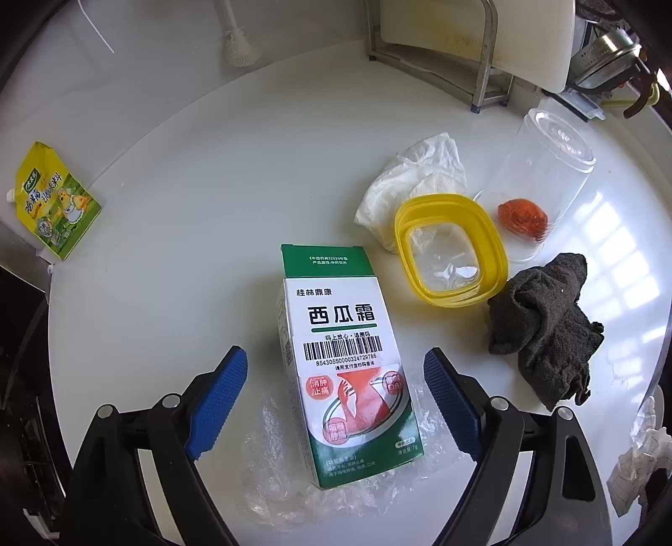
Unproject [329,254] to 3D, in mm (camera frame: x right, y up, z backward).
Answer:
(-3, 14, -138)

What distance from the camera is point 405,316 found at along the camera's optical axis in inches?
5.96

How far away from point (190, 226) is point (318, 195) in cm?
11.9

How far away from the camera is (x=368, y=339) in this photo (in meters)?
0.115

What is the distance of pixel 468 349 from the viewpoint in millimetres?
138

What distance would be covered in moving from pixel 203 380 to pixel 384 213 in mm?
142

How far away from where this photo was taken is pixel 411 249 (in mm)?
159

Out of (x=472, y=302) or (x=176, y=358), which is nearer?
(x=472, y=302)

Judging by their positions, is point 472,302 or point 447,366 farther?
point 472,302

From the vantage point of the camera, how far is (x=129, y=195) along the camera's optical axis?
247 mm

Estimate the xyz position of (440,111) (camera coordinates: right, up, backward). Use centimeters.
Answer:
(11.7, 19.1, -22.7)

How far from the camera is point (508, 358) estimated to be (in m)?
0.132

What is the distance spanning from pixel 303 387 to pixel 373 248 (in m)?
0.105

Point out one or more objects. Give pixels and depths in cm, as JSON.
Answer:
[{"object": "green-and-white cardboard medicine box", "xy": [342, 370], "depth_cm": 10.5}]

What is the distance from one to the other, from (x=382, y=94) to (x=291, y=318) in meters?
0.289

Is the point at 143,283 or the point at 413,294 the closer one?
the point at 413,294

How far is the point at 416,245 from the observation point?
0.162m

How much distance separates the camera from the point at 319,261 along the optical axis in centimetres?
13.4
